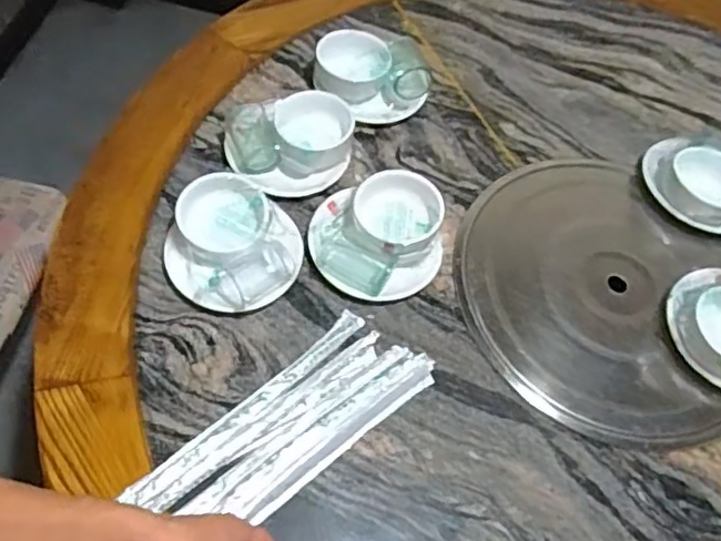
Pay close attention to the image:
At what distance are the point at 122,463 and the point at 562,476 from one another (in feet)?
1.419

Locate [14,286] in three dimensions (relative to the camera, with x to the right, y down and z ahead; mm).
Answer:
(-557, 26, 1031)

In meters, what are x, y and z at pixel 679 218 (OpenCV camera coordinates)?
(0.393, -0.064, 0.848)

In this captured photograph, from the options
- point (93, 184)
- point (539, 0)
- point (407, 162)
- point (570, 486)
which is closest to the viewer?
point (570, 486)

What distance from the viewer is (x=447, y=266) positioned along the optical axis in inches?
30.59

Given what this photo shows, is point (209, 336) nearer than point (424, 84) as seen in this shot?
Yes

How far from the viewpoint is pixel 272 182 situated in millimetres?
789

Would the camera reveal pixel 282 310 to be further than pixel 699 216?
No

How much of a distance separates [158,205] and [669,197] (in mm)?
621

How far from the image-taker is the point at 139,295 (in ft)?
2.312

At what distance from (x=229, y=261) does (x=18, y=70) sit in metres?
1.467

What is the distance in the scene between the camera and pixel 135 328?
0.688 metres

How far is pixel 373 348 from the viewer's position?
703 mm

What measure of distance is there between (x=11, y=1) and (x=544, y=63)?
147.8 cm

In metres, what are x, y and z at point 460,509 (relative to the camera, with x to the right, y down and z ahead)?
(0.096, 0.230, 0.641)

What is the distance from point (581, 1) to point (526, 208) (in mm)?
433

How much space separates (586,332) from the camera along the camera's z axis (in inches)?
29.93

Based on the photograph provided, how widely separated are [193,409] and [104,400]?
0.089m

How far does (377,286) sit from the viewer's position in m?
0.723

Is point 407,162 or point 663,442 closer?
point 663,442

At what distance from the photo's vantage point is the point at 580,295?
784 mm

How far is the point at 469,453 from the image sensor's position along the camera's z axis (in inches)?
26.42

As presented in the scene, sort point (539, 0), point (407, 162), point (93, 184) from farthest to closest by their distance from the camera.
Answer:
point (539, 0), point (407, 162), point (93, 184)
